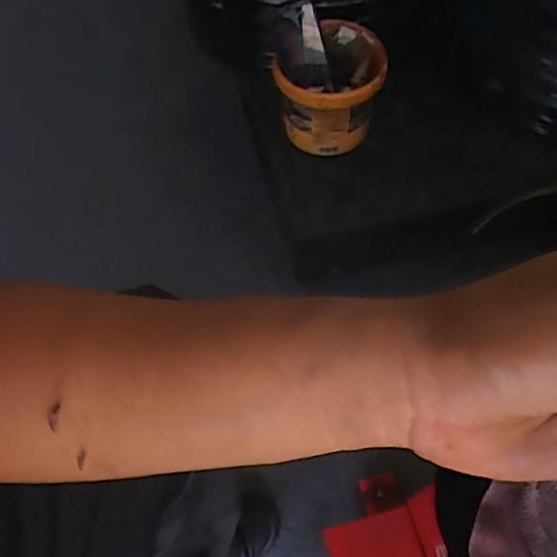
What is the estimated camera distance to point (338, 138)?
0.923m

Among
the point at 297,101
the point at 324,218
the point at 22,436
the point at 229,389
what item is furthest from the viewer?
the point at 324,218

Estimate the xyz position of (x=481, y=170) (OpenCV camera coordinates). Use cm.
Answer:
(39.2, -20.9, 104.8)

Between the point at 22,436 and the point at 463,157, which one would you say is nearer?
the point at 22,436

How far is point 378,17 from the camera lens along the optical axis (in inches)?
40.41

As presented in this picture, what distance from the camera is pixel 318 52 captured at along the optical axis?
0.845m

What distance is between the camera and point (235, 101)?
3.531 ft

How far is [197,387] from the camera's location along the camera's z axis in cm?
21.4

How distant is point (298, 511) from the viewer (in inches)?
31.90

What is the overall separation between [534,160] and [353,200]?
0.369 meters

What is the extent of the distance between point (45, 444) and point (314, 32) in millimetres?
734

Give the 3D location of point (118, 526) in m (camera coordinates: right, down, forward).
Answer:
(-0.094, 0.146, 0.319)

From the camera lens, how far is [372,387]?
7.55 inches

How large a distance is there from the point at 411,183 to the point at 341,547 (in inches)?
26.57

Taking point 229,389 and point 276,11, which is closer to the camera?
point 229,389

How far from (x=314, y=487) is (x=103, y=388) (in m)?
0.664

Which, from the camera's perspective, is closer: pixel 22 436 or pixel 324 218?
pixel 22 436

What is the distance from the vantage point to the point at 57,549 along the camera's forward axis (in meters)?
0.284

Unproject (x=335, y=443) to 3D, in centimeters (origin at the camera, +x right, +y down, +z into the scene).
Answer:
(2.2, 6.5, 21.3)

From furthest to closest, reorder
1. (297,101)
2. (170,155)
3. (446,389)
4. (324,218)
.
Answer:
(170,155)
(324,218)
(297,101)
(446,389)

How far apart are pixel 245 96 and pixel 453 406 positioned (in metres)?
0.967

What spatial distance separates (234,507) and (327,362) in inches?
18.84

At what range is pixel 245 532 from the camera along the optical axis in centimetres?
75.9
